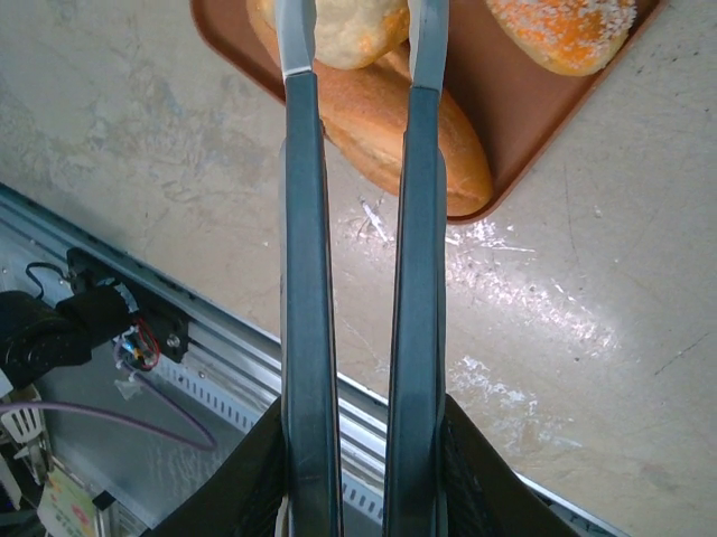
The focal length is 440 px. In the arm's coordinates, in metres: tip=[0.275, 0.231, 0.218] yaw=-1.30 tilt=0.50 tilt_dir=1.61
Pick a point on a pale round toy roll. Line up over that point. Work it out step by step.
Pale round toy roll: pixel (354, 34)
Spot straight below the gripper: (526, 206)
Offset right in the image ≈ -0.067 m
Offset up in the image ≈ 0.090 m
Image right, in the arm's axes = (cos(yaw), sin(yaw)) = (cos(-1.30), sin(-1.30)) = (0.267, -0.964)
Image up, in the arm's axes = (-sin(yaw), cos(yaw)) = (0.964, 0.267)
Move = offset right · image right + offset up · image up = -0.067 · (0.267, -0.964) + 0.090 · (0.964, 0.267) = (0.069, 0.089) m
Goal = tip + move = (0.275, 0.231) + (0.069, 0.089) = (0.344, 0.320) m
Length of the move = √(0.069² + 0.089²) = 0.113 m
Lined up already (within 0.02 m)? 0.113 ≥ 0.02, so no
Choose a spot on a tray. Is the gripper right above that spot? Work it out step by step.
Tray: pixel (527, 106)
Spot straight below the gripper: (526, 206)
Offset right in the image ≈ -0.005 m
Offset up in the image ≈ 0.057 m
Image right, in the arm's axes = (cos(yaw), sin(yaw)) = (cos(-1.30), sin(-1.30)) = (0.267, -0.964)
Image up, in the arm's axes = (-sin(yaw), cos(yaw)) = (0.964, 0.267)
Move = offset right · image right + offset up · image up = -0.005 · (0.267, -0.964) + 0.057 · (0.964, 0.267) = (0.054, 0.020) m
Goal = tip + move = (0.275, 0.231) + (0.054, 0.020) = (0.329, 0.251) m
Length of the move = √(0.054² + 0.020²) = 0.058 m
Lined up (within 0.02 m)? 0.058 ≥ 0.02, so no
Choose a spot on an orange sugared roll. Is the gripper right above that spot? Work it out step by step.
Orange sugared roll: pixel (560, 28)
Spot straight below the gripper: (526, 206)
Offset right in the image ≈ 0.012 m
Offset up in the image ≈ 0.091 m
Image right, in the arm's axes = (cos(yaw), sin(yaw)) = (cos(-1.30), sin(-1.30)) = (0.267, -0.964)
Image up, in the arm's axes = (-sin(yaw), cos(yaw)) = (0.964, 0.267)
Move = offset right · image right + offset up · image up = 0.012 · (0.267, -0.964) + 0.091 · (0.964, 0.267) = (0.091, 0.013) m
Goal = tip + move = (0.275, 0.231) + (0.091, 0.013) = (0.366, 0.244) m
Length of the move = √(0.091² + 0.013²) = 0.092 m
Lined up (within 0.02 m)? 0.092 ≥ 0.02, so no
